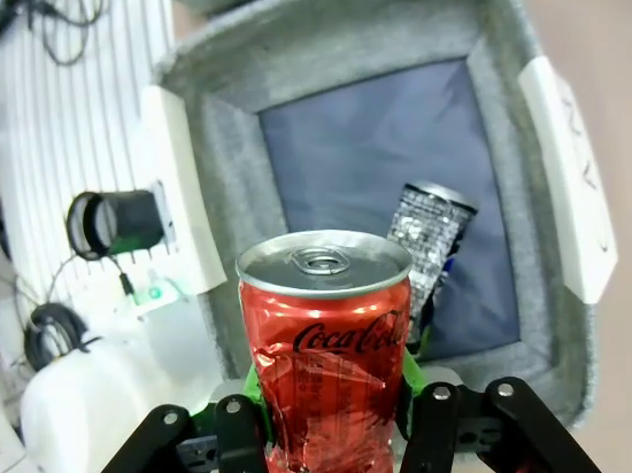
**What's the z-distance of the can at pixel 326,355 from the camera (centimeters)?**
Approx. 10.5 centimeters.

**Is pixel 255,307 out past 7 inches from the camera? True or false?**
False.

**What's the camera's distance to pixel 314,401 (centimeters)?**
Approx. 10.9 centimeters.

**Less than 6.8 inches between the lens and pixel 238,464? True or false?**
True.

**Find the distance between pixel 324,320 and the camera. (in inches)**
Approx. 4.0 inches.

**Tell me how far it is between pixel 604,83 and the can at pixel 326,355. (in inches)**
Approx. 11.6 inches.

